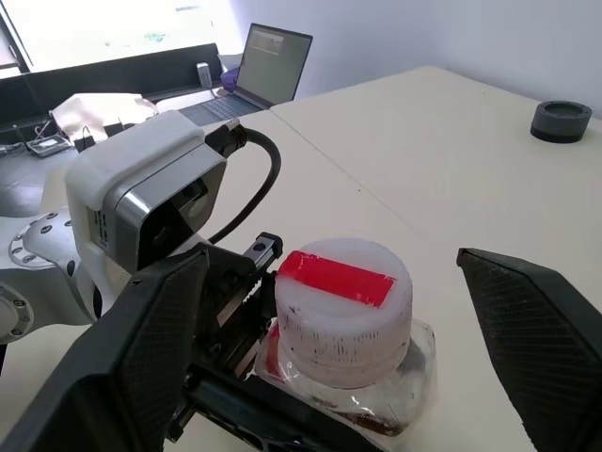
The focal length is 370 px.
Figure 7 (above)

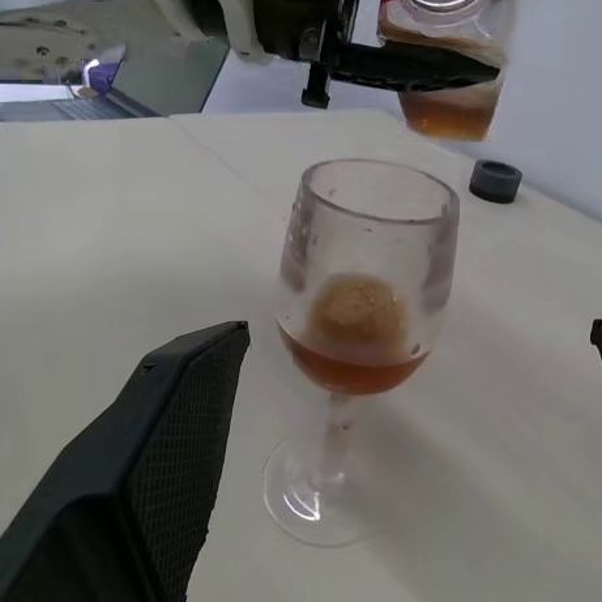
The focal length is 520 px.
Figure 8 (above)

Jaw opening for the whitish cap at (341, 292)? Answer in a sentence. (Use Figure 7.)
The estimated width of the whitish cap at (341, 292) is 3.7 cm.
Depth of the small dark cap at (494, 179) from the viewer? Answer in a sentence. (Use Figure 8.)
The estimated depth of the small dark cap at (494, 179) from the camera is 64.7 cm.
